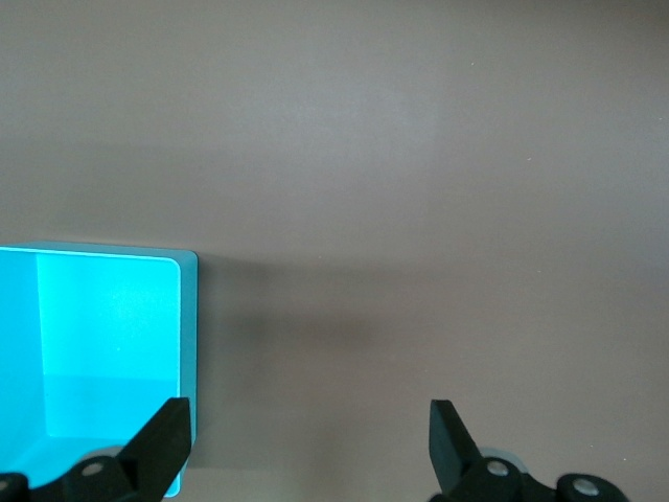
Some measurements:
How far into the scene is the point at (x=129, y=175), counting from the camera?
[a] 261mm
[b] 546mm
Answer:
[b] 546mm
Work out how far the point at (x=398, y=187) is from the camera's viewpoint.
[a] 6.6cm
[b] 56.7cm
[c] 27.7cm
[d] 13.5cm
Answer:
[b] 56.7cm
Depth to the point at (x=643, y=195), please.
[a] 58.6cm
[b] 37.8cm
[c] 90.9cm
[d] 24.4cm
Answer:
[a] 58.6cm
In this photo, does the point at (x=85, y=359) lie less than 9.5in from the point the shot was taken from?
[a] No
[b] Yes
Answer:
[a] No
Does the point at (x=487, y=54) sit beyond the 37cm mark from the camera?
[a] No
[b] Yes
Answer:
[b] Yes
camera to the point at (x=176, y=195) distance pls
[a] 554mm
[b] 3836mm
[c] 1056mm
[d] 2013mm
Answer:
[a] 554mm
